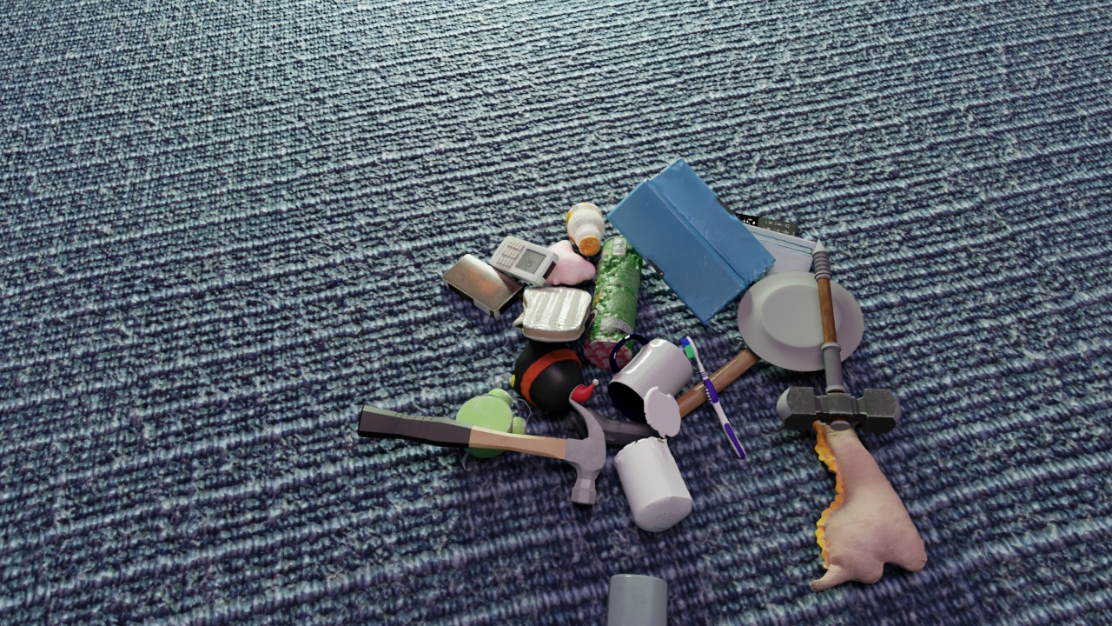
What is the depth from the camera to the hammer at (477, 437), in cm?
105.6
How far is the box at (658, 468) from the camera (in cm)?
103.6
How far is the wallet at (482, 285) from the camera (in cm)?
129.8
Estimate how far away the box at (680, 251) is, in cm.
123.4
